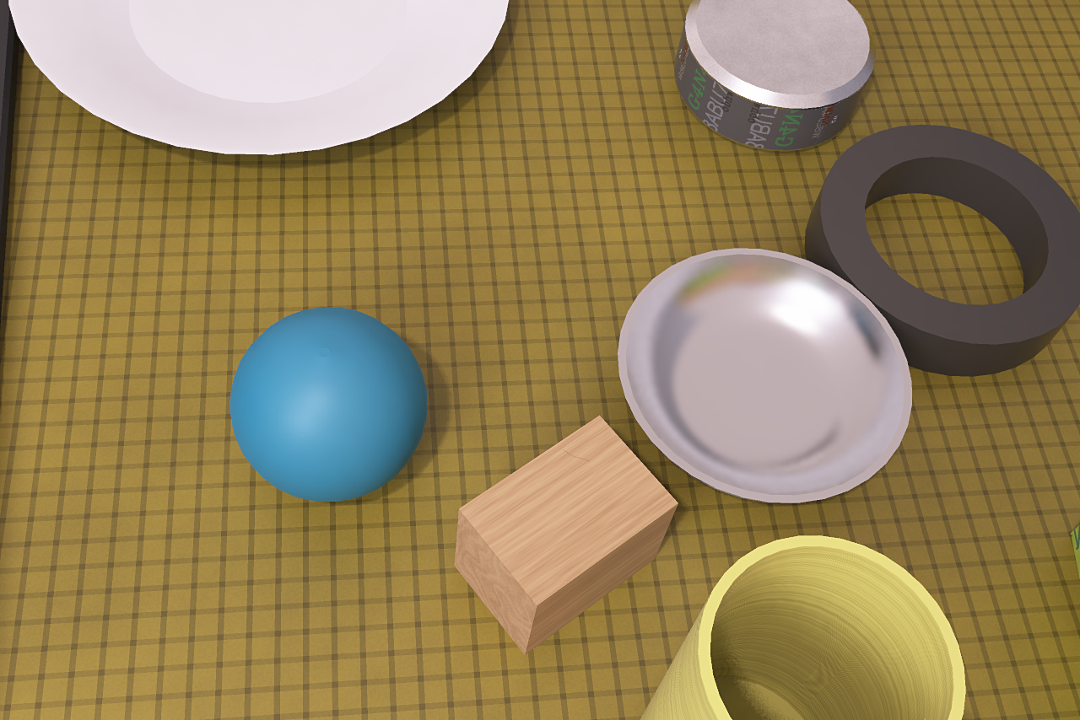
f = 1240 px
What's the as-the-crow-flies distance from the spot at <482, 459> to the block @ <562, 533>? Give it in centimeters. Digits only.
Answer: 7.2
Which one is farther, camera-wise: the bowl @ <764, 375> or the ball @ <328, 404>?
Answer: bowl
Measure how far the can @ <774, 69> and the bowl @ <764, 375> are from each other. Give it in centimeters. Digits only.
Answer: 13.8
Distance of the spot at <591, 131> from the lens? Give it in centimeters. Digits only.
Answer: 54.8
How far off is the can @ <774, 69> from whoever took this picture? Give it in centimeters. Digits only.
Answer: 52.9
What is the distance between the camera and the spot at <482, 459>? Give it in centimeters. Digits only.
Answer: 45.7
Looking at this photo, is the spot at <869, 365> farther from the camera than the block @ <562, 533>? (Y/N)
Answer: Y
